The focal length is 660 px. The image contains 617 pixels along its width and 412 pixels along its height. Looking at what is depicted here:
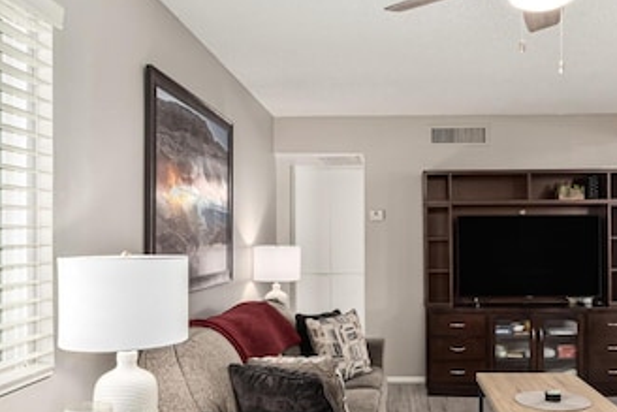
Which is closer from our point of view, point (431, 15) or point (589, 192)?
point (431, 15)

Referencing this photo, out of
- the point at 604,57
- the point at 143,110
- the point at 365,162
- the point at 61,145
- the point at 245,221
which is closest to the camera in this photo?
the point at 61,145

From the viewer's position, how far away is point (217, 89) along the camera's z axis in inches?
168

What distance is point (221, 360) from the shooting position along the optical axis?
115 inches

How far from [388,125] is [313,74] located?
5.48 feet

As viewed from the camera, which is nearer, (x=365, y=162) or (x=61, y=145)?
(x=61, y=145)

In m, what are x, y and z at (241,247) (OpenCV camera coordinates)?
(-0.47, 0.30, 4.84)

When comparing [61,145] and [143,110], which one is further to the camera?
[143,110]

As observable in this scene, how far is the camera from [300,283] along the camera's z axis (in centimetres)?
631

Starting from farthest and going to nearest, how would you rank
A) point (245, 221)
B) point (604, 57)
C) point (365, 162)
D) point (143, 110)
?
point (365, 162), point (245, 221), point (604, 57), point (143, 110)

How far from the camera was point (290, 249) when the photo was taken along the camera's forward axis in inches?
198

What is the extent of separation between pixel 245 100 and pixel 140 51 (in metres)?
2.09

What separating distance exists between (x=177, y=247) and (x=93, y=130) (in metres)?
0.99

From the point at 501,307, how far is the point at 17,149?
4.40 m

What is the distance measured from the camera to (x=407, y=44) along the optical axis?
12.5ft

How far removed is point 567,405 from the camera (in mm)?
3187

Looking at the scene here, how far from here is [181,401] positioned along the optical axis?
2.57 meters

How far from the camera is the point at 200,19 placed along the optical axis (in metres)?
3.46

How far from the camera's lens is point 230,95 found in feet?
15.1

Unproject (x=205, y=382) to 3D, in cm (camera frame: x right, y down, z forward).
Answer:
(-41, 72, 271)

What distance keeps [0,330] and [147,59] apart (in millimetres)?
1509

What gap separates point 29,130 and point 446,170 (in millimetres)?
4366

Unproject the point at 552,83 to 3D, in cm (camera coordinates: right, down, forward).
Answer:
(179, -90, 472)
